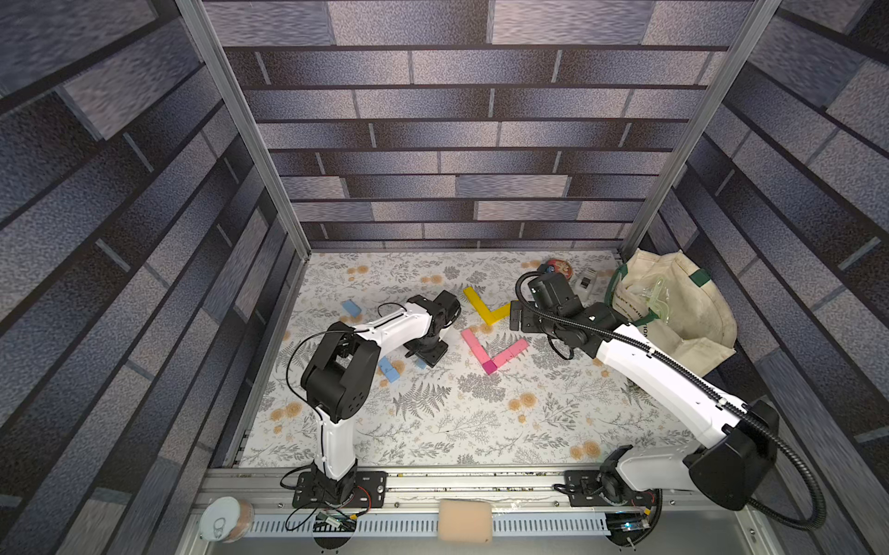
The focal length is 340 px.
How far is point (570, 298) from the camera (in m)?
0.594
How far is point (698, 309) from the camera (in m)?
0.893
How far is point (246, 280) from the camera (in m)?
0.922
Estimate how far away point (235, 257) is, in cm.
87.4
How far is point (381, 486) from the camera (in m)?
0.756
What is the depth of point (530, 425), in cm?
84.7
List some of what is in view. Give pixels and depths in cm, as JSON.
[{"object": "magenta small cube", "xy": [490, 366], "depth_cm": 94.3}, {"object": "pink block three", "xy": [479, 351], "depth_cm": 97.2}, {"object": "pink block two", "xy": [503, 357], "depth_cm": 95.9}, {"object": "pink block one", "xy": [516, 348], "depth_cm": 98.3}, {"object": "pink block five", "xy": [471, 339], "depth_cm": 100.2}, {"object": "beige sponge pad", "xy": [459, 520], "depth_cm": 71.6}]
